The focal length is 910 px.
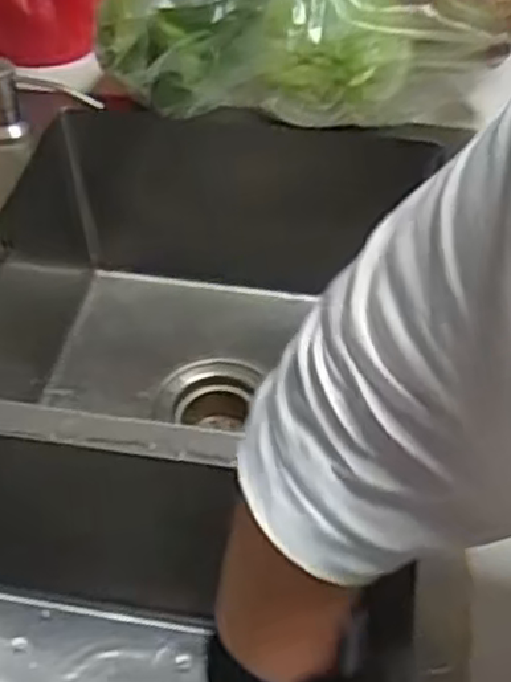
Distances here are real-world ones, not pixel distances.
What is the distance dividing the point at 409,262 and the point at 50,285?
2.089 ft

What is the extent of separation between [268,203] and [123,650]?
26.33 inches

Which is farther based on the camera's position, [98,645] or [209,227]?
[209,227]

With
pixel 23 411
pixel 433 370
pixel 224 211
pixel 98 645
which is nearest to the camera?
pixel 433 370

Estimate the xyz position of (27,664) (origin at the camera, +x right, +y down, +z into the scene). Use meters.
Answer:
(-0.160, 0.226, 0.650)

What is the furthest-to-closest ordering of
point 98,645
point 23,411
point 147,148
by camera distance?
1. point 147,148
2. point 98,645
3. point 23,411

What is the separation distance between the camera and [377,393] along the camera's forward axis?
0.330m

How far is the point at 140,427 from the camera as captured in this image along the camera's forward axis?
550mm

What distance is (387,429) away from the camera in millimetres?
337

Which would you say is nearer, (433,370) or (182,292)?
(433,370)

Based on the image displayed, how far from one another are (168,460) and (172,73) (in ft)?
1.158

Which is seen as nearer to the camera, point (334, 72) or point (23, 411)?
point (23, 411)

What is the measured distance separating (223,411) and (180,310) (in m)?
0.105

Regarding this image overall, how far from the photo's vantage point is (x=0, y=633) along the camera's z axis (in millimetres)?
665

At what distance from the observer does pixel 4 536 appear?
0.595 m

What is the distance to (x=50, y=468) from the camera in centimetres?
56.3

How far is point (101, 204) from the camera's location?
107.4cm

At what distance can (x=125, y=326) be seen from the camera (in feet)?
2.841

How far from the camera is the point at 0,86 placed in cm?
74.4

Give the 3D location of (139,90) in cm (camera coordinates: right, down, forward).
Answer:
(-9.8, -21.1, 75.8)

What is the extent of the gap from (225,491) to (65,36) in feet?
1.612

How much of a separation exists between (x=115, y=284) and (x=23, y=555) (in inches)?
13.49

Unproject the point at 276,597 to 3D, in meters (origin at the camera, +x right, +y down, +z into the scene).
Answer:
(0.009, 0.110, 0.397)
